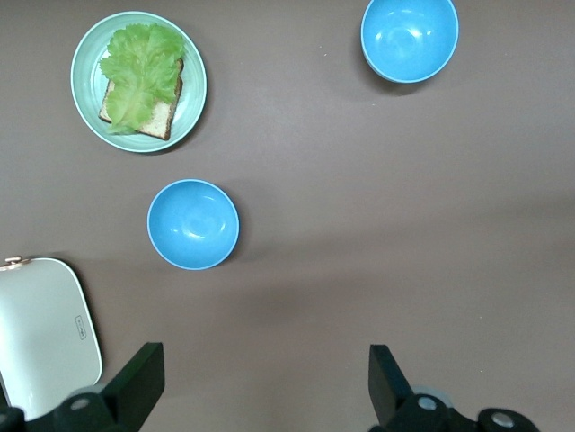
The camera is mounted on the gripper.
d_depth(pixel 467,371, pixel 149,222) (mm) = 91
nearer of pixel 458,266 and the white appliance seen at 40,333 = white appliance seen at 40,333
depth to the green plate seen at 193,91 (mm) = 526
real distance the white appliance seen at 40,333 to pixel 410,259 (mm) = 550
depth at pixel 45,99 (mm) = 536
sensor-to-pixel 53,174 distance (mm) = 552
depth at pixel 283,33 (mm) = 524
